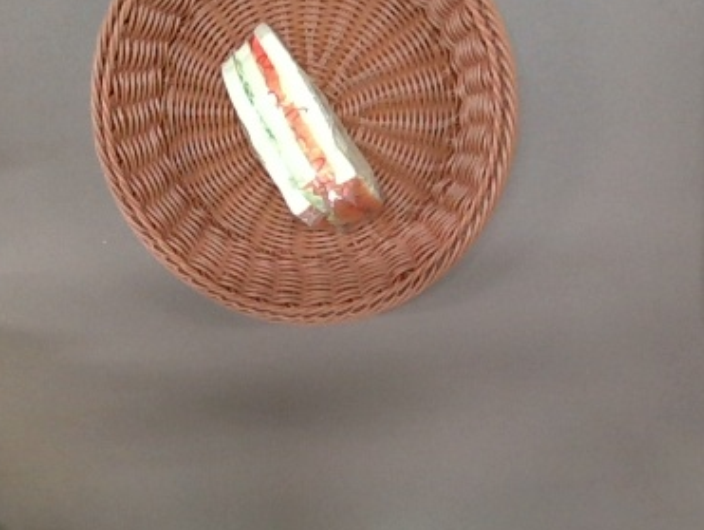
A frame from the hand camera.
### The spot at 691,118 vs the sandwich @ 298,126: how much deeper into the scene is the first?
It's 3.2 inches deeper.

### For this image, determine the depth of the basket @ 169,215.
22.0 inches from the camera.

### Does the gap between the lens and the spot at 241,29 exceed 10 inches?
Yes.

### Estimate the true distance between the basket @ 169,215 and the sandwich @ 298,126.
I'd say 5.6 inches.

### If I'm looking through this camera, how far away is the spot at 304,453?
About 25.1 inches.

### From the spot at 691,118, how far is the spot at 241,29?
Roughly 13.3 inches.

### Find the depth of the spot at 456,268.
I'd say 23.3 inches.

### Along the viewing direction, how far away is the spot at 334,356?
It's about 24.2 inches away.

